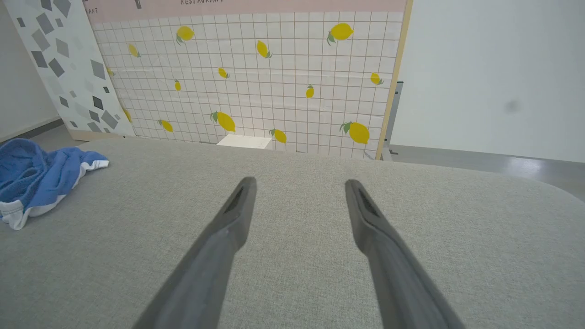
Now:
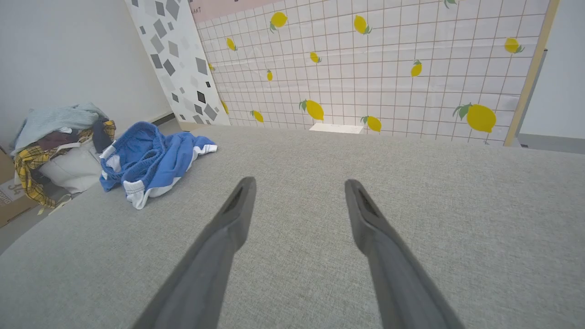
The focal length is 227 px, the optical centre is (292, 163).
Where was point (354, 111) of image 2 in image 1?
[263, 124]
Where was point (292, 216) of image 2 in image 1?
[177, 222]
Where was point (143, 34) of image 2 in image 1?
[22, 26]
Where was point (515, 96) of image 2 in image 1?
[380, 117]
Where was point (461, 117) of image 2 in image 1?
[346, 132]
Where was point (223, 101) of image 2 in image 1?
[125, 108]
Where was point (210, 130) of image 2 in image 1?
[103, 144]
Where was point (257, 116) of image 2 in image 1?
[165, 126]
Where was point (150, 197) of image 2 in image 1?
[30, 217]
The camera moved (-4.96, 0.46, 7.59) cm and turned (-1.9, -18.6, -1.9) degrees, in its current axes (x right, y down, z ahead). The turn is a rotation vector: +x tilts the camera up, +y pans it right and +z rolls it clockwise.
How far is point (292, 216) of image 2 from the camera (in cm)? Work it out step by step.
In image 1: (177, 222)
Lens distortion: small
Corrected for the turn = (177, 222) rotated by (1.9, 18.6, 1.9) degrees = (258, 206)
Shift in x = 258 - 292 = -34 px
Pixels from centre = 258 - 292 = -34 px
Depth = (focal length × move right - pixels from centre × move ahead) / shift = (227 × (-4.96) - (-34) × 7.59) / (-34) = (-1125.92 - (-258.06)) / (-34) = -867.86 / (-34) = 25.5 cm
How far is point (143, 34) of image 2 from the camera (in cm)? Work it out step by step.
In image 1: (22, 26)
Lens distortion: too large to triangulate
Depth ≈ 129.4 cm
